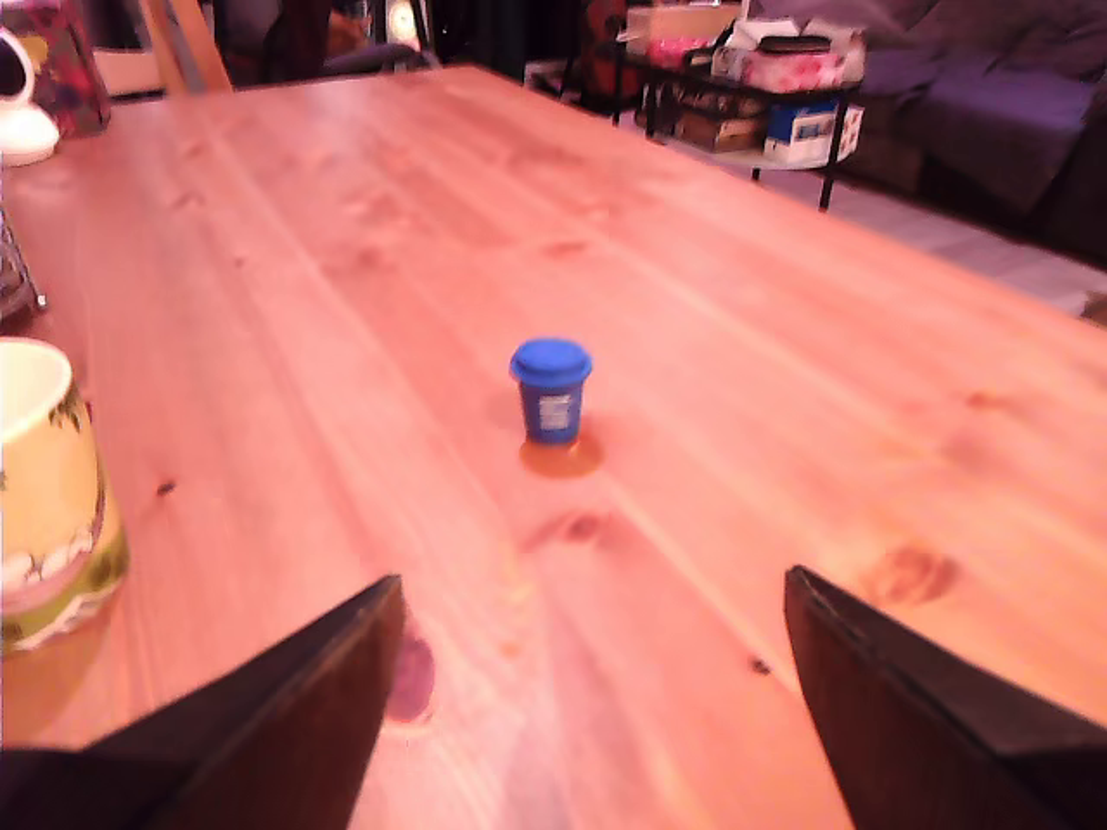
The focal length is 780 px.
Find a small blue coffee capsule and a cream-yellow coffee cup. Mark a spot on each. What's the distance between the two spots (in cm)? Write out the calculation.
Small blue coffee capsule: pixel (550, 389), depth ≈ 33.3 cm
Cream-yellow coffee cup: pixel (47, 498), depth ≈ 24.5 cm
Gap in the image plane ≈ 16.0 cm
Depth gap = 33.3 - 24.5 = 8.8 cm
Distance = √(gap in the image plane² + depth gap²) = √(16.0² + 8.8²) = 18.3 cm
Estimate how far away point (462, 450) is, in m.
0.354
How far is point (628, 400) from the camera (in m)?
0.387
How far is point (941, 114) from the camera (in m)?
2.596
